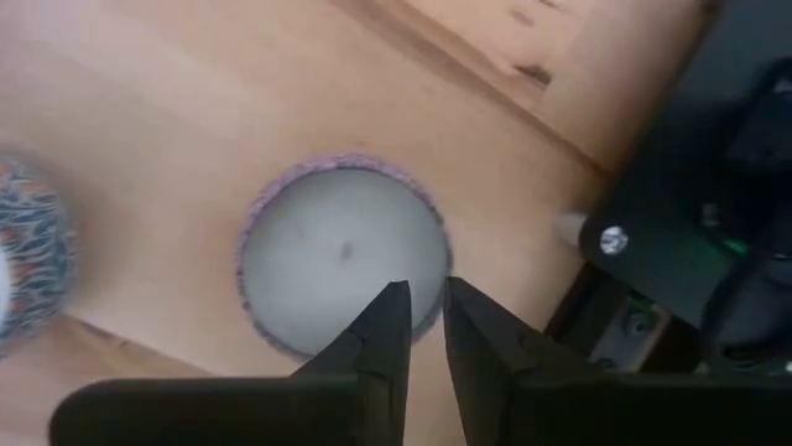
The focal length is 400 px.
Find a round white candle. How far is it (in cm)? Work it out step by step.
Location: (348, 236)
Endpoints: (241, 282), (442, 229)
Apparent span = √((442 - 241)² + (282 - 229)²) = 208 px
Physical span ≈ 7.4 cm
Depth = focal length × physical span / apparent span = 400 × 7.4 / 208 = 14.2 cm
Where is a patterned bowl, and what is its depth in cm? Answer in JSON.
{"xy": [37, 224], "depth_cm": 10.4}
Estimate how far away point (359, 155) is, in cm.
13.8
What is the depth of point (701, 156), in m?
0.13
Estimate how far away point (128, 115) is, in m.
0.12
